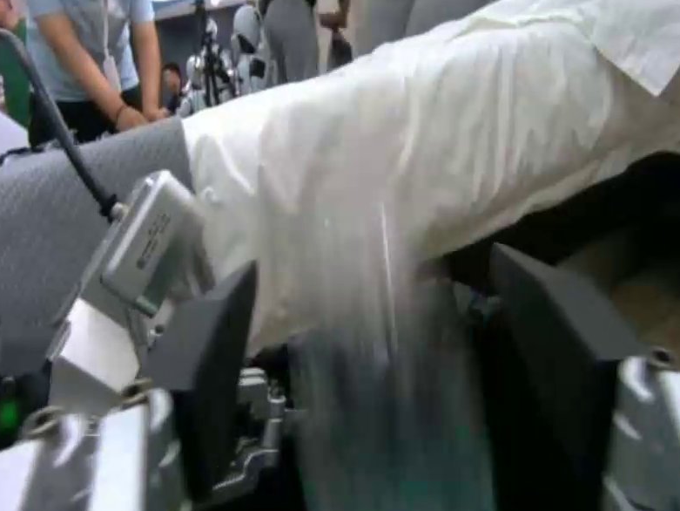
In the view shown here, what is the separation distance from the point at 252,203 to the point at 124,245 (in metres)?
0.403

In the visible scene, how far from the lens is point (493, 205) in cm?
71.4

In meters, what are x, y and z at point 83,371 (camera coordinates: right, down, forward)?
(-0.097, 0.033, 0.163)

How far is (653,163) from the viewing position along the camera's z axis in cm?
92.8

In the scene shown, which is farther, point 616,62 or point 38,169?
point 616,62

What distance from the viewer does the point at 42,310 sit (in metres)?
0.497

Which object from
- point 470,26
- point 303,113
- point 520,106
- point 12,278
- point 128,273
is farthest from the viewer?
point 470,26

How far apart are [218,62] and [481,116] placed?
265.9 cm

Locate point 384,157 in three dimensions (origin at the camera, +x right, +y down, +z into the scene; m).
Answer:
(0.066, -0.110, 0.636)

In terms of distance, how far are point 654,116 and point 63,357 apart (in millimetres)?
977

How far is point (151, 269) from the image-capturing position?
0.179 m

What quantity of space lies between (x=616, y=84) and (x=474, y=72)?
29.2 cm

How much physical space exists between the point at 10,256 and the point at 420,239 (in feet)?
1.747

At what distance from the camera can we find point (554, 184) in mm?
768

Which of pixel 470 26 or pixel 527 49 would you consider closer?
pixel 527 49

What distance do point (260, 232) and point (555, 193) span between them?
0.541 metres

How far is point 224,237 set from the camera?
560mm

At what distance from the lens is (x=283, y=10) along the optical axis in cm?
234.8

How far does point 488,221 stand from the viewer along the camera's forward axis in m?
0.723

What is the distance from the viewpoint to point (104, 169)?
0.532 meters

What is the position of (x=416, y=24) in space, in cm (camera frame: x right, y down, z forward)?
(29.4, -66.4, 161.8)

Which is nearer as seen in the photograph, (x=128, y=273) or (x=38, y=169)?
(x=128, y=273)

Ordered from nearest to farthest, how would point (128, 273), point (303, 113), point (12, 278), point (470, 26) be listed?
point (128, 273)
point (12, 278)
point (303, 113)
point (470, 26)
